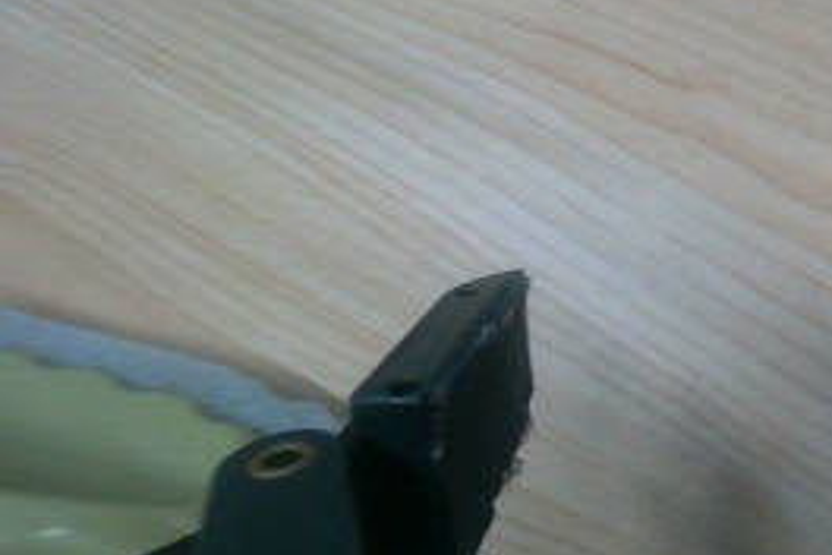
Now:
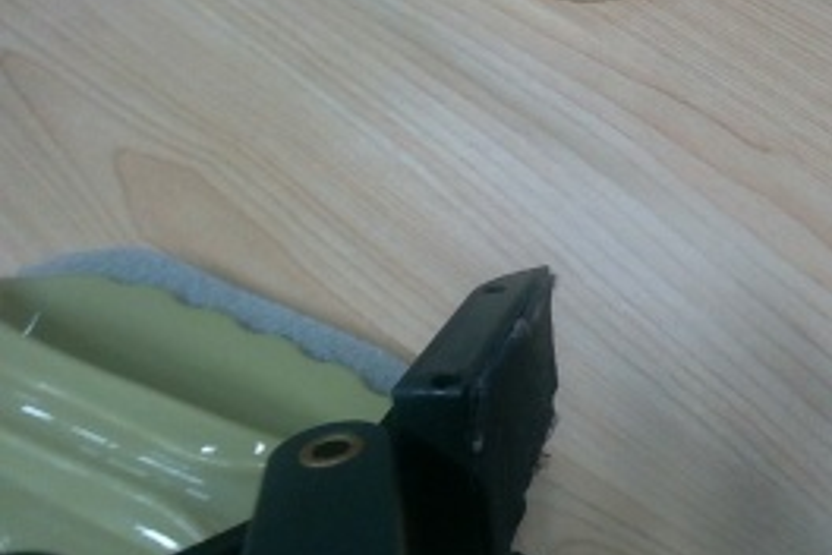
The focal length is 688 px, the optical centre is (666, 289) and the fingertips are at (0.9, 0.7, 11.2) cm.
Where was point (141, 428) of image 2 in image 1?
out of view
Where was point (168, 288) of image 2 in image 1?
out of view
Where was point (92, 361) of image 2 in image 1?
out of view
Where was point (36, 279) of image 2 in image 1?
out of view
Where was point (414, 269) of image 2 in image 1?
[282, 272]
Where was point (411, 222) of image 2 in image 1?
[275, 219]
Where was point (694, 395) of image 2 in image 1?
[629, 373]
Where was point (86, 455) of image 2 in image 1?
out of view
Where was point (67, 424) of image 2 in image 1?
out of view
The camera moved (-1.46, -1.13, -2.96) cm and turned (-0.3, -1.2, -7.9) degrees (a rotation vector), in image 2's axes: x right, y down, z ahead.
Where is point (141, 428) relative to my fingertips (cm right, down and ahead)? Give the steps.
Same point in image 1: out of view, so can't triangulate
Depth by eye ≈ 13.5 cm
Right of the camera = (x - centre x) × depth / focal length = (141 - 666) × 13.5 / 688 = -10.3 cm
Down from the camera = (y - centre y) × depth / focal length = (428 - 289) × 13.5 / 688 = 2.7 cm
From the fingertips = (right, down, depth) - fingertips = (-10.3, 2.7, 13.5) - (0.9, 0.7, 11.2) = (-11.2, 2.0, 2.3) cm
Is that point where the fingertips would close? no
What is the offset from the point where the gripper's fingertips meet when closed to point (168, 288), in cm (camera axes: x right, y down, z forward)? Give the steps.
Same point in image 1: out of view, so can't triangulate
Depth by eye ≈ 15.8 cm
Right of the camera ≈ -11.6 cm
Down from the camera ≈ 0.0 cm
From the fingertips = (right, down, depth) - fingertips = (-11.6, 0.0, 15.8) - (0.9, 0.7, 11.2) = (-12.5, -0.7, 4.6) cm
Is that point where the fingertips would close? no
